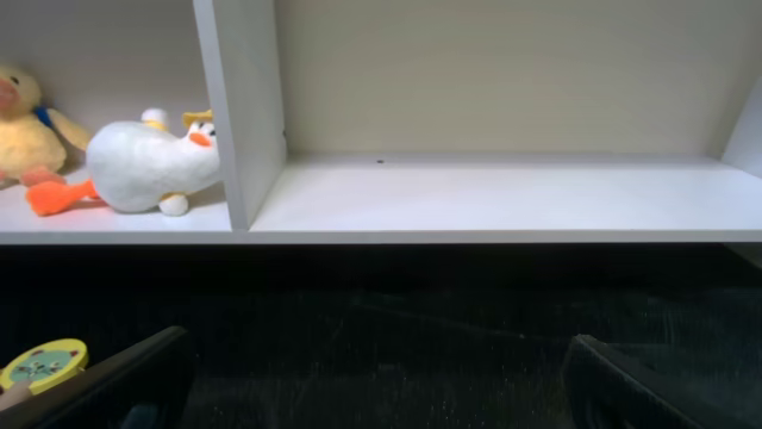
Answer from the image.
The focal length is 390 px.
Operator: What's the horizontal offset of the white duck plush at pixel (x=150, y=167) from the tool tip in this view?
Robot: Left by 0.189 meters.
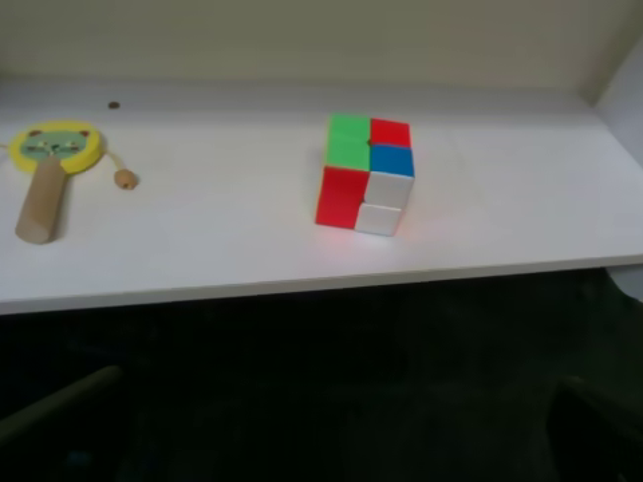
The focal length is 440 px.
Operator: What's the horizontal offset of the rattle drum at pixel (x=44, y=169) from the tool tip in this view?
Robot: Left by 0.177 meters.
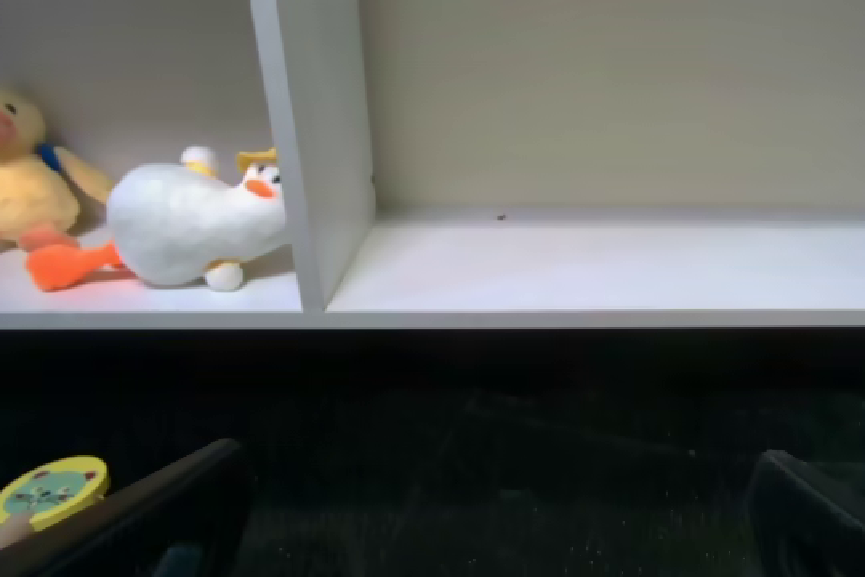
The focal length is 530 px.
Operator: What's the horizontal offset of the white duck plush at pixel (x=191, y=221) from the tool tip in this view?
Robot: Left by 0.190 meters.
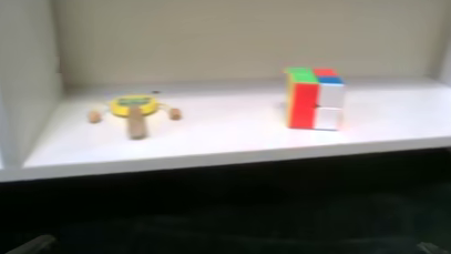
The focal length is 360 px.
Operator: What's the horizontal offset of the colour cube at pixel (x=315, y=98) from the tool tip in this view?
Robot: Right by 0.074 meters.
